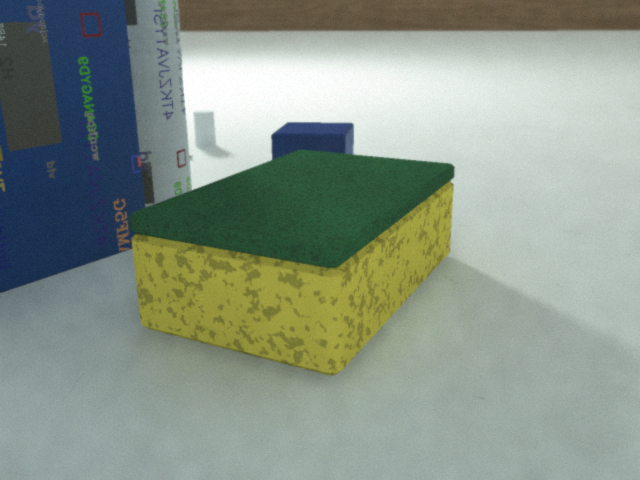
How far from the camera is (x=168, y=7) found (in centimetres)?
31.2

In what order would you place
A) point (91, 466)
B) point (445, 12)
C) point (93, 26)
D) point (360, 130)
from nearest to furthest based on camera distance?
point (91, 466), point (93, 26), point (360, 130), point (445, 12)

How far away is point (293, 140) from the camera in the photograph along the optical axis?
12.95 inches

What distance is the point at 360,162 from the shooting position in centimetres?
26.1

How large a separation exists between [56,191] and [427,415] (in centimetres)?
16.4

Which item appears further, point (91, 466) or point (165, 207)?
point (165, 207)

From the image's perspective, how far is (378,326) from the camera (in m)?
0.20

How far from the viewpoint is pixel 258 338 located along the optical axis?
186 millimetres

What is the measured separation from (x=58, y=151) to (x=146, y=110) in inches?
3.08

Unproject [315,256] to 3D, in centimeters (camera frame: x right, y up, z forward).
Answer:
(-0.1, -0.4, 16.9)

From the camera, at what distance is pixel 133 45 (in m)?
0.30

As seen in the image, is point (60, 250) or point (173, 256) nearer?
point (173, 256)

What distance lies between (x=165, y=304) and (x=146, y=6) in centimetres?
16.7

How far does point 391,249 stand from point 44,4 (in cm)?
14.9

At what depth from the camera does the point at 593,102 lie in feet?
2.32

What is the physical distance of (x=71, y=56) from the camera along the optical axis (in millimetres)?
241

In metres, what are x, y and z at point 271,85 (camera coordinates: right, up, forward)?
(-0.067, 0.215, 0.908)
